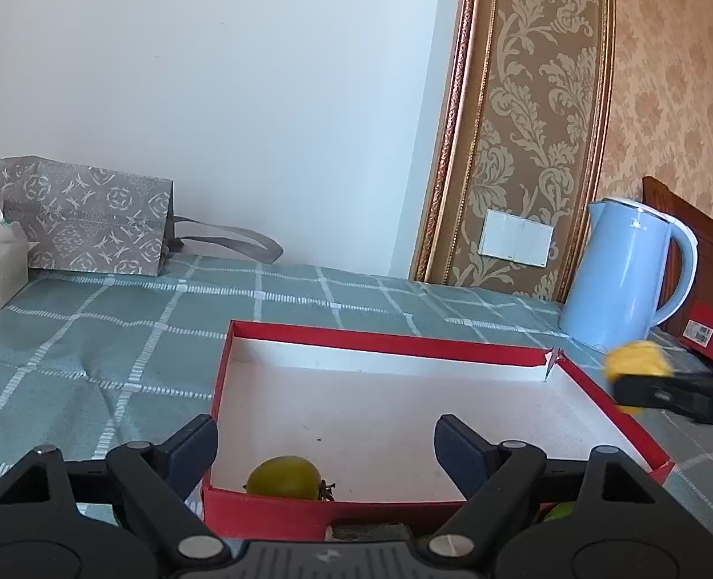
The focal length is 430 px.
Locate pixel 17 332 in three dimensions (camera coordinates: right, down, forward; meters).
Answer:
(-0.290, 0.032, 0.281)

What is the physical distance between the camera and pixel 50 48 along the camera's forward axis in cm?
56.5

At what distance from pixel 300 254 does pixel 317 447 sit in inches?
23.66

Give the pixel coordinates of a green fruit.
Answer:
(284, 476)

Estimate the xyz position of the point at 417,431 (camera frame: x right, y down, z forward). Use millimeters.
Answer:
(44, 98, 286)

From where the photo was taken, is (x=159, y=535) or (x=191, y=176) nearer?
(x=159, y=535)

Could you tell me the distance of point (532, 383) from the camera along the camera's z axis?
1.289ft

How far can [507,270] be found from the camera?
83.7 cm

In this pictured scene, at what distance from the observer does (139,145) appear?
68.0 cm

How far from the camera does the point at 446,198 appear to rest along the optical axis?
2.469 ft

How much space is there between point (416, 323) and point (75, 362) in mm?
377

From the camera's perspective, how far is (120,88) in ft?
2.088

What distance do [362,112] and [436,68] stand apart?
0.560ft

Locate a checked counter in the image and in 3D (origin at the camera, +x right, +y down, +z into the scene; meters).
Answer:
[45, 372], at (-0.223, 0.057, 0.245)

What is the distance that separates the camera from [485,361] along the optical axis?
1.259 feet

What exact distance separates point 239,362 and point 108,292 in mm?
199

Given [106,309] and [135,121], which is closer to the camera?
[106,309]

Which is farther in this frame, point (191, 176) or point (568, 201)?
point (568, 201)

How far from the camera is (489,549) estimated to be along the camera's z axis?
0.194 ft

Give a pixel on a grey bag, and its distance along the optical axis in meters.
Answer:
(85,219), 0.424 meters
